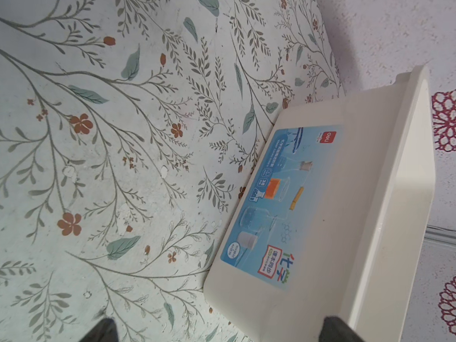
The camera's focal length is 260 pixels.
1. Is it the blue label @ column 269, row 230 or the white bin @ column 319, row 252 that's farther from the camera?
The blue label
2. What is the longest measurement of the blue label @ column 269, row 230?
Around 7.1 inches
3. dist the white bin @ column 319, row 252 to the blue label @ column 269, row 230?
Around 2.4 inches
